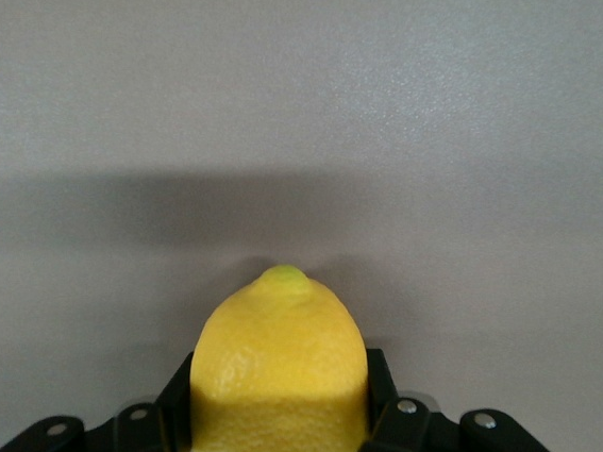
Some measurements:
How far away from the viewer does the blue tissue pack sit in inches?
No blue tissue pack visible
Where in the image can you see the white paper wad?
No white paper wad in view
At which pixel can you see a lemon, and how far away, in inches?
column 278, row 371, 4.5 in
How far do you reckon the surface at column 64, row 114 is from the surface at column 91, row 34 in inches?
1.2 in
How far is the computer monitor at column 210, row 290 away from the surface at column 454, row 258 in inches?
Can't see any computer monitor
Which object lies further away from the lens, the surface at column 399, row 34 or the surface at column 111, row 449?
The surface at column 399, row 34
